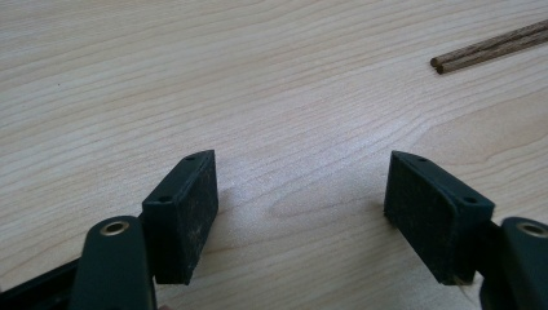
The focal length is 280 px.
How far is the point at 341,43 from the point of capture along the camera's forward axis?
158 mm

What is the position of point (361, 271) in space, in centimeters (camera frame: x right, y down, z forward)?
(3.5, 4.6, 10.9)

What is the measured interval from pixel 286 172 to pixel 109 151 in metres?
0.084

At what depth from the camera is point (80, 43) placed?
6.38 inches

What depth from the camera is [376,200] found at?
0.120m

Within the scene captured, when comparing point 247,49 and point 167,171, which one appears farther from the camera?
point 247,49

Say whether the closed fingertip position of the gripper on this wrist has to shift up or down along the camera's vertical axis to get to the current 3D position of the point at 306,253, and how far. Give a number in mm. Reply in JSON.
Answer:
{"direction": "down", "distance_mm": 33}

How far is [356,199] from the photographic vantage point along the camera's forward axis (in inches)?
4.74

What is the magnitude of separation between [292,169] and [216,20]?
0.351 feet

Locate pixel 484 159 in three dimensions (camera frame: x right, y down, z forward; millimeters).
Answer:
(96, 2, 127)

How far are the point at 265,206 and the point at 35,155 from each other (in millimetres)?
112

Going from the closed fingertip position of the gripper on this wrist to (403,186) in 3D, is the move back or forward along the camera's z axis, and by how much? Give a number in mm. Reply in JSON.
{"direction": "back", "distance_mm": 26}

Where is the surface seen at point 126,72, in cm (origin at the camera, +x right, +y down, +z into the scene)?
(-8.0, -4.5, 15.2)

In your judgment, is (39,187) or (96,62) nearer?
(39,187)

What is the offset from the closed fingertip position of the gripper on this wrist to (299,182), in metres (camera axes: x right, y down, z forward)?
(0.001, 0.006, 0.011)

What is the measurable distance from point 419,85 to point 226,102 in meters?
0.100

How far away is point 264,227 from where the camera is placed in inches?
4.57

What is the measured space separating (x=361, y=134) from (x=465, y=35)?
0.305ft

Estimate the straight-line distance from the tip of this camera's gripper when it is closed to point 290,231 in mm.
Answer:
26

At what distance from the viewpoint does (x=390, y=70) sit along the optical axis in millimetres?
150

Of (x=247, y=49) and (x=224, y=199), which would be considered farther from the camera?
(x=247, y=49)

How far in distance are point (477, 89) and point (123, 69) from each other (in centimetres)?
18.8

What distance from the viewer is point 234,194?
0.402 ft

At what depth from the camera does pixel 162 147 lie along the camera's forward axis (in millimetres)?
132

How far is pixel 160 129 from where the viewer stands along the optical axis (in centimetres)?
13.6
